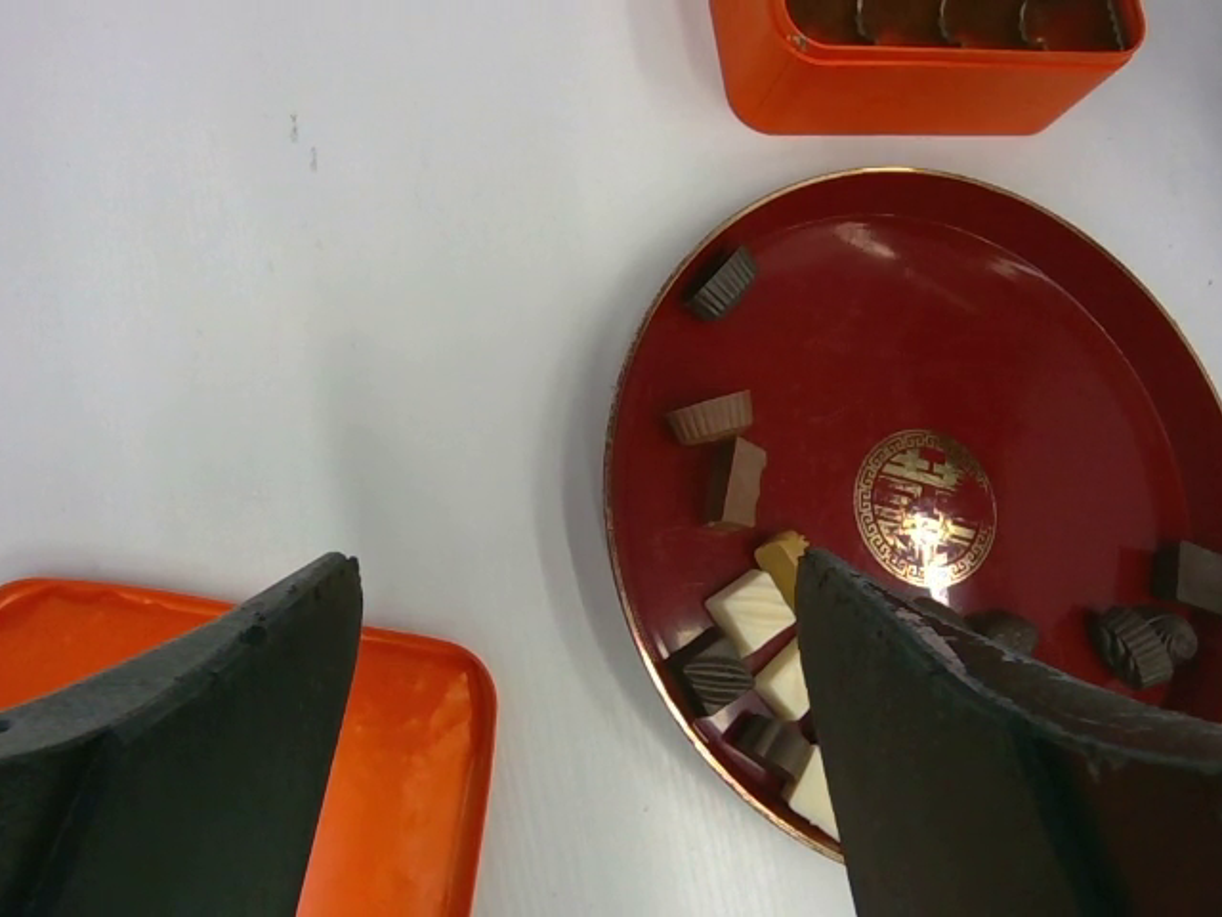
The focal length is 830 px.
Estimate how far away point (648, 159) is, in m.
0.374
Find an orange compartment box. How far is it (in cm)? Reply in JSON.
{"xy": [806, 86], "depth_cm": 35.7}
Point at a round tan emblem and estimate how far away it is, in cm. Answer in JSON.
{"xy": [925, 495], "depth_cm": 36.3}
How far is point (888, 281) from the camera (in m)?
0.382
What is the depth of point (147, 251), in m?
0.319
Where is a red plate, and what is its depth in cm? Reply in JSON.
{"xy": [940, 335], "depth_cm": 38.3}
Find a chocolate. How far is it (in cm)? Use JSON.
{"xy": [737, 457], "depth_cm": 32.8}
